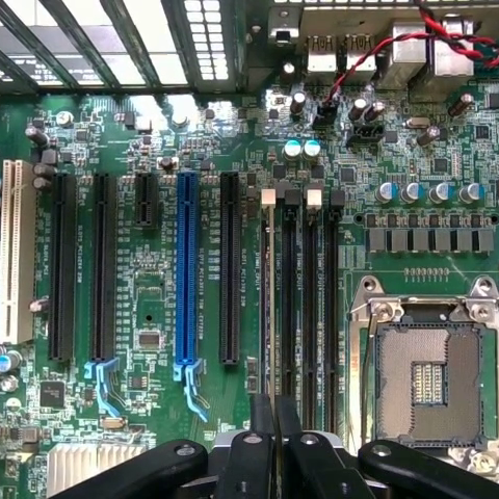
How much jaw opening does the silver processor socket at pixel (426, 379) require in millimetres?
48

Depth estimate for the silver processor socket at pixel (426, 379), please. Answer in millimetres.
195

